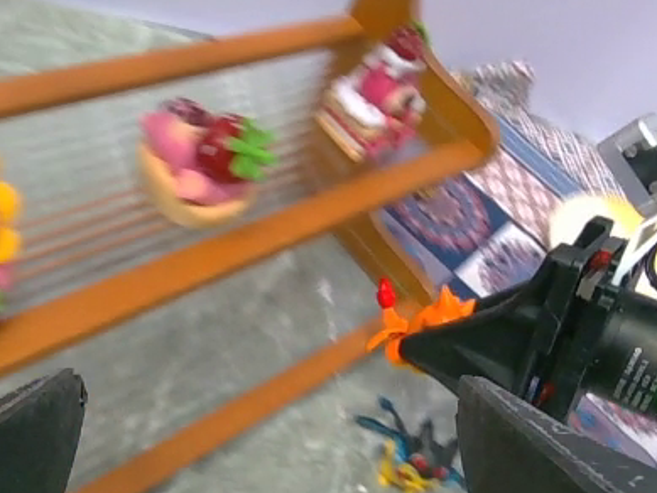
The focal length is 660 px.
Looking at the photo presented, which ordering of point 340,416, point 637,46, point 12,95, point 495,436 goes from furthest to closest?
point 637,46 > point 340,416 > point 12,95 > point 495,436

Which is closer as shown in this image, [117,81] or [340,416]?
[117,81]

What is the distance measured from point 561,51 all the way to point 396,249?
0.392 metres

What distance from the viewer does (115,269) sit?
29.5cm

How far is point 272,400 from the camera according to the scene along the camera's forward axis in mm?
425

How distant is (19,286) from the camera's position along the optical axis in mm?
265

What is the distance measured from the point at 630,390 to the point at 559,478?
254 millimetres

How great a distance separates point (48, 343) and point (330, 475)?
0.243 m

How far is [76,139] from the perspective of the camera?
1.070 ft

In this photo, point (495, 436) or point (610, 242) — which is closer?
point (495, 436)

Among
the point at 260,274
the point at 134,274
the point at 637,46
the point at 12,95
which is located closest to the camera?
the point at 134,274

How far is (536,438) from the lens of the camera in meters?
0.102

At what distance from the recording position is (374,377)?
49.6 centimetres

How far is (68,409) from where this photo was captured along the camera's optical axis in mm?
134

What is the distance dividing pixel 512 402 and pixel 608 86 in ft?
2.580

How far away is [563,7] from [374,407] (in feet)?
1.628

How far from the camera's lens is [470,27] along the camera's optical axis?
29.52 inches

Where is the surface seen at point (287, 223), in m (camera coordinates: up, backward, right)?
(0.011, -0.338, -0.021)

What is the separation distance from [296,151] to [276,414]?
181mm

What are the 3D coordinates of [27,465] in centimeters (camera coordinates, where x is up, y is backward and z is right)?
(-3.9, -11.3, -5.4)

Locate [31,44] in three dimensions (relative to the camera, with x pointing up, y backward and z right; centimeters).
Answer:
(17.5, -57.9, -25.9)

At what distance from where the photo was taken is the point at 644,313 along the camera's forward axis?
0.316 meters

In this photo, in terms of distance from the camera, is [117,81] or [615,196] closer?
[117,81]
